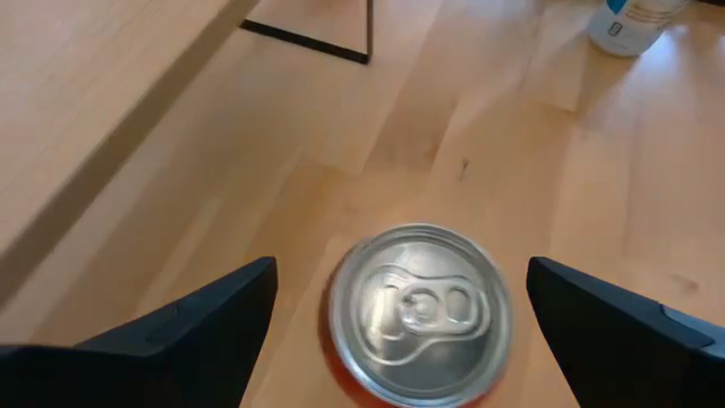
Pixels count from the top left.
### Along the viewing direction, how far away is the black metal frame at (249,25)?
around 34.6 centimeters

